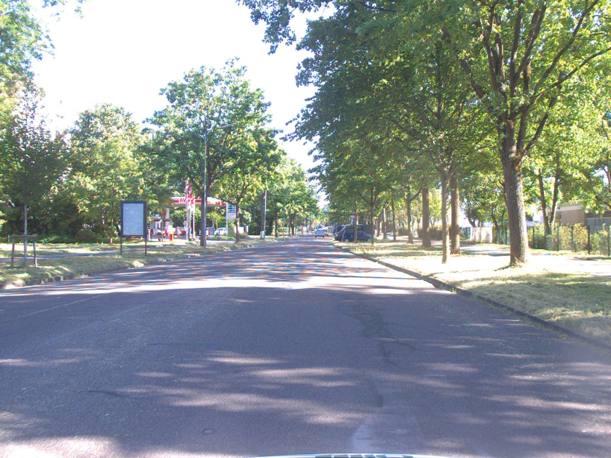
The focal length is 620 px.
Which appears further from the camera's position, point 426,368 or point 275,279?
point 275,279

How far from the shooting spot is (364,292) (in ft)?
49.4

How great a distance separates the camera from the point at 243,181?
181 ft

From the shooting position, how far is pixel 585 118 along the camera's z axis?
74.4 ft

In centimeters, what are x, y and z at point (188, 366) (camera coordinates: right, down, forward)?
(-128, 145, 686)

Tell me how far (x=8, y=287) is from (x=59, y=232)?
48.8 m

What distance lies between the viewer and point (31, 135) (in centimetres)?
2205

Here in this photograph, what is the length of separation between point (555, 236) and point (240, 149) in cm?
2621

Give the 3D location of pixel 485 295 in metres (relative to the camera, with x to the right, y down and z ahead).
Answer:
(4.10, 1.46, 13.90)

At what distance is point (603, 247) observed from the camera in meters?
32.4

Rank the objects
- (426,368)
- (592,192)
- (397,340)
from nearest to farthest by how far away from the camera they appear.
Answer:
(426,368) → (397,340) → (592,192)

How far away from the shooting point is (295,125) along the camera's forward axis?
2479 centimetres

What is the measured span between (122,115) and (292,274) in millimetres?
49187

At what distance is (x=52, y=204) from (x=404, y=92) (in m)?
52.3

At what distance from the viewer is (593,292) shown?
43.6 ft

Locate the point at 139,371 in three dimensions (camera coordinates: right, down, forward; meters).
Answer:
(-1.77, 1.45, 6.67)

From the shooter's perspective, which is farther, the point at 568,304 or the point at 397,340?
the point at 568,304

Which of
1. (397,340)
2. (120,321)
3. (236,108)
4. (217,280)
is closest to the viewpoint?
(397,340)

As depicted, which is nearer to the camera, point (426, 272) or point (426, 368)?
point (426, 368)

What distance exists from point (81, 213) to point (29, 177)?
150 feet

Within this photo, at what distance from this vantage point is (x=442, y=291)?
1583cm

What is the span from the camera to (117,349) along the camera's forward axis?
7.79m

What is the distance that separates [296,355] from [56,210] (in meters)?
63.4
